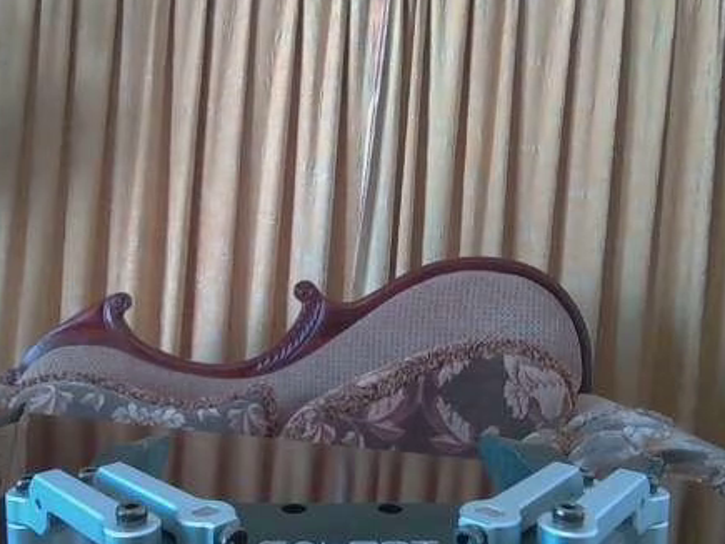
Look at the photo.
(1) Which is the closer of the two, pixel [470, 484] or pixel [242, 251]?
Solution: Pixel [470, 484].
(2) Which is the closer of the two, pixel [45, 341] or pixel [572, 114]?
Solution: Pixel [45, 341].
(3) How far away does pixel [485, 181] sit from the point where this was shot? A rough figure will do.
Solution: ~2.5 m.
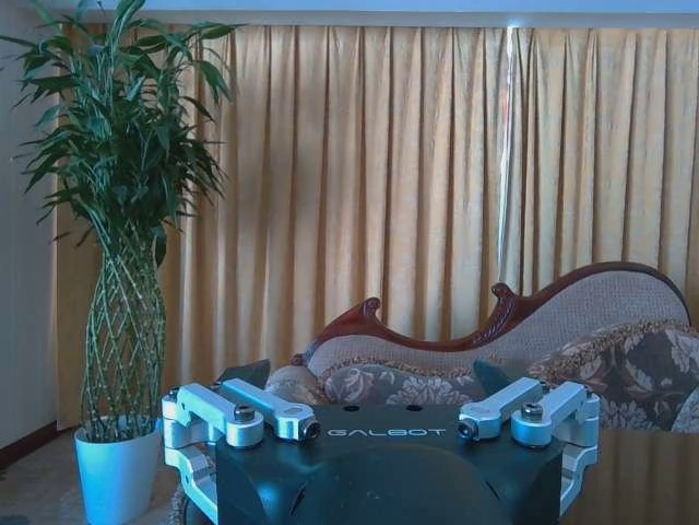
(4) Which is the closer of the two, pixel [555, 206] or pixel [19, 496]?
Solution: Pixel [19, 496].
(5) Which is the closer of the two, pixel [486, 276] or pixel [628, 269]?
Solution: Pixel [628, 269].
(6) How far away does pixel [7, 196] sit from the point where this was shot? A rough figure will do.
Solution: ~2.1 m.
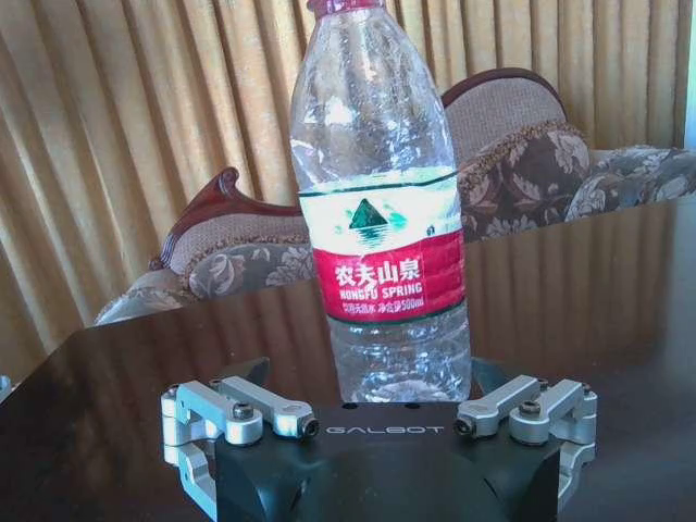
(7) Which is the closer of the two, pixel [265, 129] or pixel [239, 258]?
Solution: Pixel [239, 258].
(8) Which is the closer of the two, pixel [17, 461] or pixel [535, 202]?
Solution: Pixel [17, 461].
(9) How far away does pixel [507, 282] sit from the point where this was shot? A rough figure will do.
Solution: ~0.4 m.
